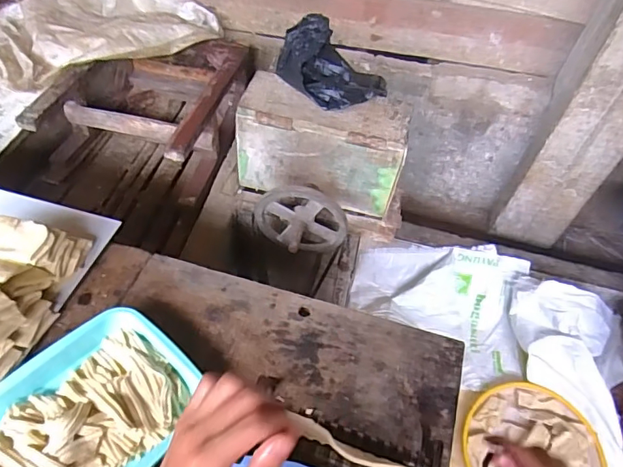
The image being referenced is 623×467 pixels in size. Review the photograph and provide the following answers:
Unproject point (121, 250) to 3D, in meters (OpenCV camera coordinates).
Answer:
(-0.323, 0.028, 0.837)

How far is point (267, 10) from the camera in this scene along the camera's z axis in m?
1.678

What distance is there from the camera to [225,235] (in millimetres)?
1179

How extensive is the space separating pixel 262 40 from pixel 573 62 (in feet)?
3.339

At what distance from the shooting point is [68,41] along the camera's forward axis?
1.466 m

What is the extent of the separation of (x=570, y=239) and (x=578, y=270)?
470 mm

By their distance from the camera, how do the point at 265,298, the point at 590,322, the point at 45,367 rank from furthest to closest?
the point at 590,322 → the point at 265,298 → the point at 45,367

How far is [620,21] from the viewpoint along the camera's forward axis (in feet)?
4.249

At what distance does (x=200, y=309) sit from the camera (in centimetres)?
77.9

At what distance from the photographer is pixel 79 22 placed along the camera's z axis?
1558 mm

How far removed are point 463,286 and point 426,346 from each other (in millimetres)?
977

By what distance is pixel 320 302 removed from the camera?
0.804 meters

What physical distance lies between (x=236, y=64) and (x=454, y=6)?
73.4 centimetres

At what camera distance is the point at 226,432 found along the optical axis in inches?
13.05

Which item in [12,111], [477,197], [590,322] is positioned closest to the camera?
[12,111]

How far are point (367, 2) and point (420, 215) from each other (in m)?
0.908

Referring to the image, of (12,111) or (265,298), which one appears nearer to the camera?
(265,298)

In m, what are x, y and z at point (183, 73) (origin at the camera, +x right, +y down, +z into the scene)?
(-0.436, -0.544, 1.667)

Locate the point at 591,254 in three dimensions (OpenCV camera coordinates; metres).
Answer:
(1.186, 0.090, 2.076)

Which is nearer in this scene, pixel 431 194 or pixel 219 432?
pixel 219 432

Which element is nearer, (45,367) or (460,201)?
(45,367)

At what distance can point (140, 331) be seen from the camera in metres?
0.715

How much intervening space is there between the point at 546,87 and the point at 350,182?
1024mm
